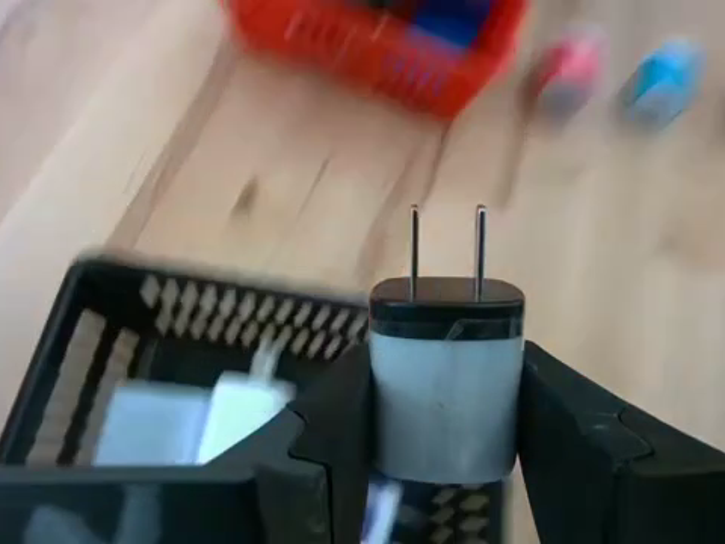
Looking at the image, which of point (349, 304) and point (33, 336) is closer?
point (349, 304)

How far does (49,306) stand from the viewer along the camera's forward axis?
0.711 feet

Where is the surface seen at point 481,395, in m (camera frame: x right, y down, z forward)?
(0.020, 0.021, 0.081)

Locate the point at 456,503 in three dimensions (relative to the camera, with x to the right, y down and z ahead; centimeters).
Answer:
(3.5, 8.5, 17.6)

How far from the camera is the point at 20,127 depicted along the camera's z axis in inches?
9.59

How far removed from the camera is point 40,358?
0.158 metres

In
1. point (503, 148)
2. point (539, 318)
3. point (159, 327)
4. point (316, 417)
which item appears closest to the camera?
point (316, 417)

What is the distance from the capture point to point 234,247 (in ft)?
0.774

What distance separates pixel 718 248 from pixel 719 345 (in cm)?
6.0

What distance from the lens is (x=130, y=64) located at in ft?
0.864

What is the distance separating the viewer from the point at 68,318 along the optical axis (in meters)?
0.165

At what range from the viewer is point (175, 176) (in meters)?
0.245

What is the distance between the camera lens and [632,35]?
1.064 ft

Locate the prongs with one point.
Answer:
(481,254)

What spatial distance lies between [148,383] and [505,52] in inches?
8.50

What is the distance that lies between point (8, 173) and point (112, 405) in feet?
0.425

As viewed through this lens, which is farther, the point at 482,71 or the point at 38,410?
the point at 482,71

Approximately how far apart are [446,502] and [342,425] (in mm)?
134
